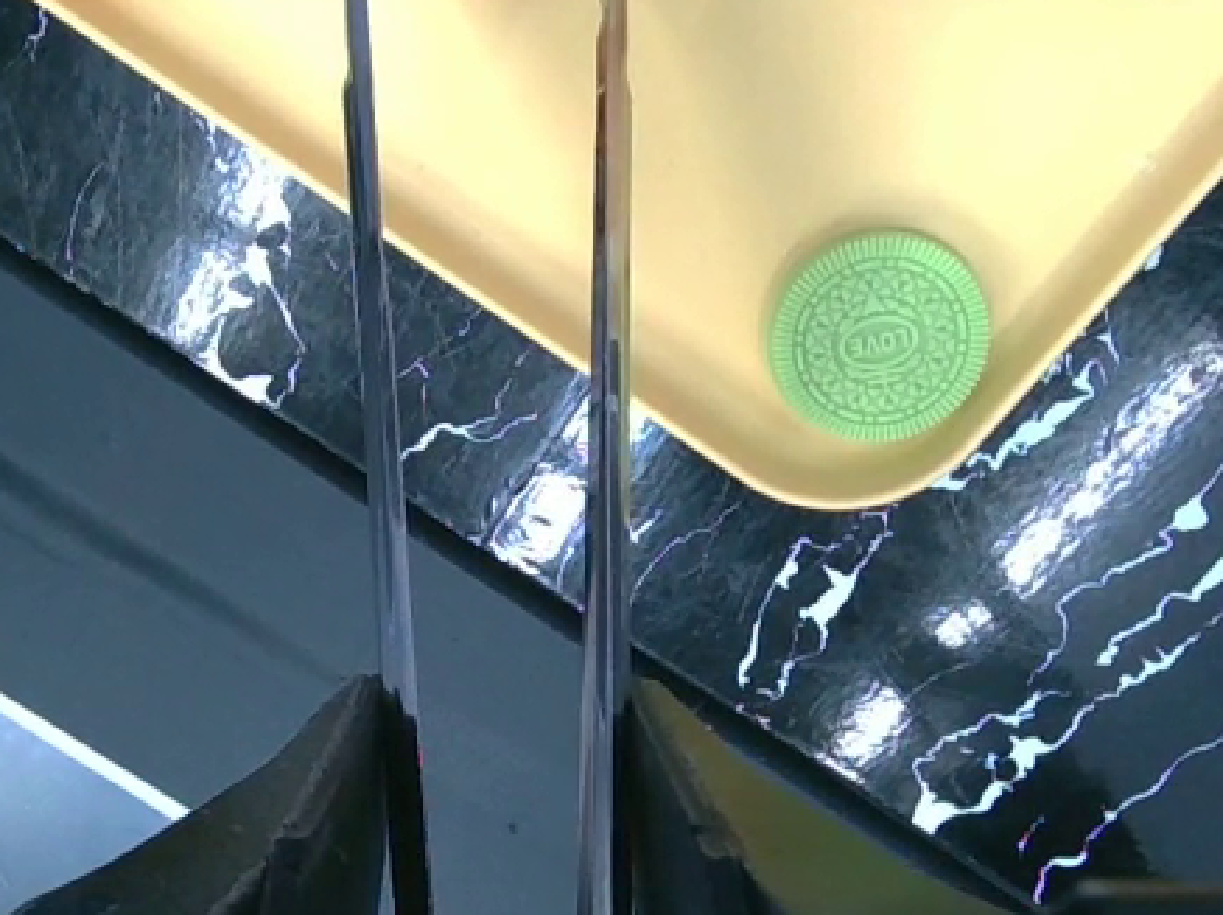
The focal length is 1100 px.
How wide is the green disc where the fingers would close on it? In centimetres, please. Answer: 4.4 cm
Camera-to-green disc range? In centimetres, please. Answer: 22.8 cm
